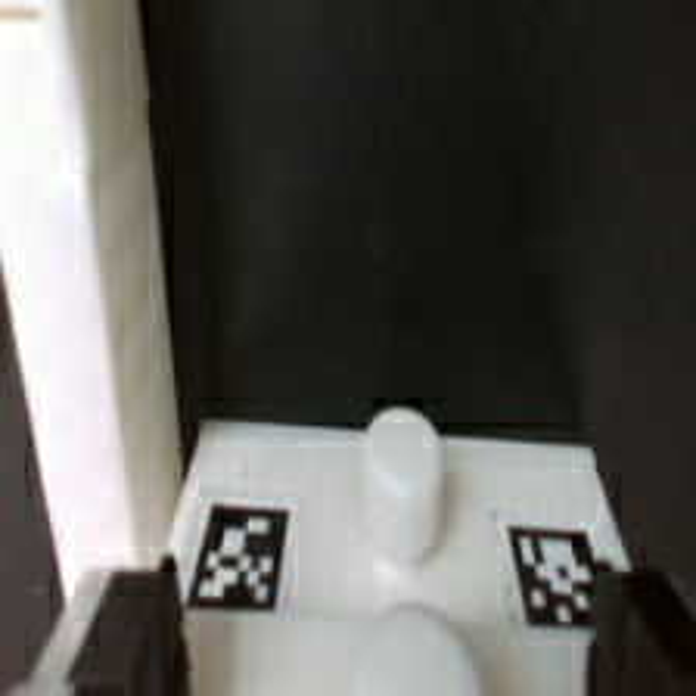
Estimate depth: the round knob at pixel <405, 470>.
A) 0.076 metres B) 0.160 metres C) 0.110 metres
C)

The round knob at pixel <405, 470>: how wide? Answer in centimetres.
1.8 centimetres

